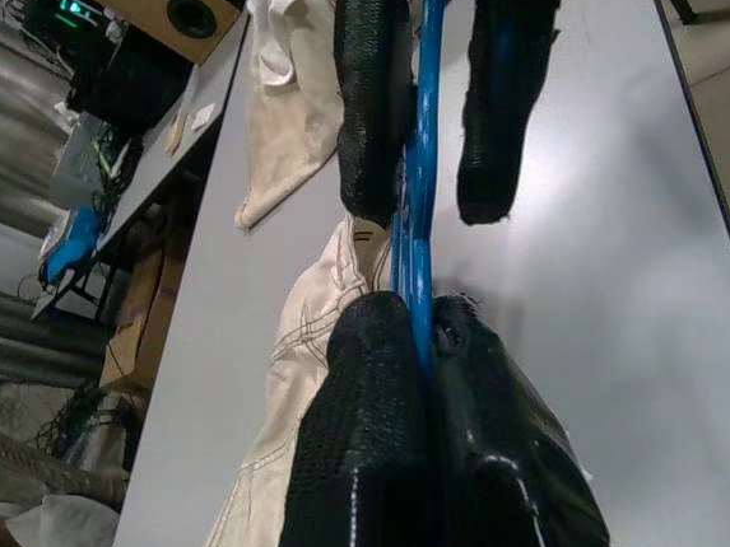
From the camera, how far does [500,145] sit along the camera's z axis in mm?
124

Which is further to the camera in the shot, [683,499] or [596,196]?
[596,196]

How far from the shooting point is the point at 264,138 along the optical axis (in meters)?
0.660

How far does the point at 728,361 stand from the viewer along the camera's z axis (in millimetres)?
225

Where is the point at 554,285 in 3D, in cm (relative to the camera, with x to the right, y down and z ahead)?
(11.0, 0.7, 29.8)

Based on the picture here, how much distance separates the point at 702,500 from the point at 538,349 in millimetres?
103

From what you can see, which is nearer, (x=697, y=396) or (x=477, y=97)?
(x=477, y=97)

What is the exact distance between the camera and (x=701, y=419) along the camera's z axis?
22.5 centimetres

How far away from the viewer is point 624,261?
0.274 metres

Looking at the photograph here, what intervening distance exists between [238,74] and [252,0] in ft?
1.174

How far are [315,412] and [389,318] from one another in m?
0.020

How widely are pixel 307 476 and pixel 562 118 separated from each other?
33.6 centimetres

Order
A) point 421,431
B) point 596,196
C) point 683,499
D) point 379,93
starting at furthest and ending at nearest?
point 596,196, point 683,499, point 379,93, point 421,431

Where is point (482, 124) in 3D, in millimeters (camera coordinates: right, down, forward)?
(28, -36, 125)

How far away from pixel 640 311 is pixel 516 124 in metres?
0.178

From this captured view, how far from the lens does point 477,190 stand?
0.128m

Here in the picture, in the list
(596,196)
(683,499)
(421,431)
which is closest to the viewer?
(421,431)

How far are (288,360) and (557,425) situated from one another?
0.340 meters

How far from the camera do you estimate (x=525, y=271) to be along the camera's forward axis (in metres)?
0.316

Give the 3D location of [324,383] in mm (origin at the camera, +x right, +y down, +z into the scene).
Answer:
(-6, 15, 73)

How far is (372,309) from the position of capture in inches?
3.26

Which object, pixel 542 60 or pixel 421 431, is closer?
pixel 421 431

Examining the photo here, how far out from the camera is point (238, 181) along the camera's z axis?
2.462 feet
